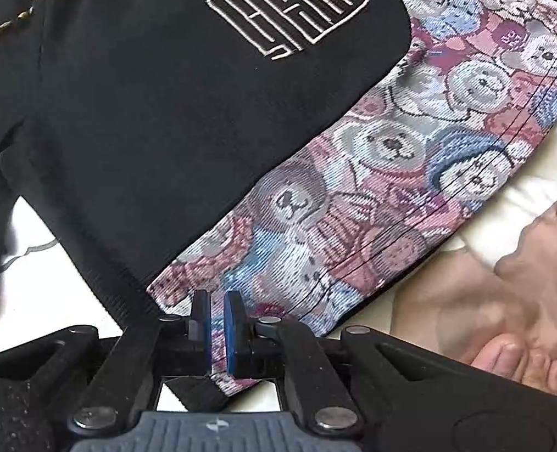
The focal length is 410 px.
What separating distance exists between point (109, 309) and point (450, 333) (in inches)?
6.70

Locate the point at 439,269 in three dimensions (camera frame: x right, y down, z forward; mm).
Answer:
(74, 20, 177)

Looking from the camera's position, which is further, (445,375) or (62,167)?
(62,167)

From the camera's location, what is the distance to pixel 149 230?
21.0cm

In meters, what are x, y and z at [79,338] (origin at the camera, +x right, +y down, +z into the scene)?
(-0.043, 0.026, 0.080)

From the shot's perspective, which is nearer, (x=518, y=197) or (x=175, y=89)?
(x=518, y=197)

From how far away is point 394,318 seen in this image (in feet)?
0.59

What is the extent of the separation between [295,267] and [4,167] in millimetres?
208

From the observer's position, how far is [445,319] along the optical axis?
17.3 centimetres

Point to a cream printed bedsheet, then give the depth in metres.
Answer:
(552,241), 0.161 metres

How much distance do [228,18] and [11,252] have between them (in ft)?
0.70

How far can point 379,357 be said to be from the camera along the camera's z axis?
81 mm

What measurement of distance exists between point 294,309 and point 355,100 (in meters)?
0.11

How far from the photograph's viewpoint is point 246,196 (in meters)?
0.20

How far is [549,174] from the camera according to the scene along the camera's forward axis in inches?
6.80

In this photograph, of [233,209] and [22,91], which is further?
[22,91]

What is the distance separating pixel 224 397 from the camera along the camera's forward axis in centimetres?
16.2

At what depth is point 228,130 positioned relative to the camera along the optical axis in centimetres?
21.9
